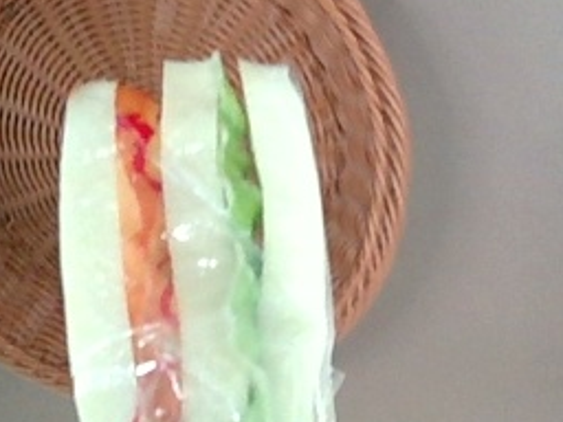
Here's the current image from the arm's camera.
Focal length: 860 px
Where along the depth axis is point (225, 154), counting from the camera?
14.7 cm, roughly.
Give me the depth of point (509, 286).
That's 50.2 cm.
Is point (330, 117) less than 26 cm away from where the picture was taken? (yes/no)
No.
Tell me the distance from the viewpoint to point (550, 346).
Maybe 51.1 cm.
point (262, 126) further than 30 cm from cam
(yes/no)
No.
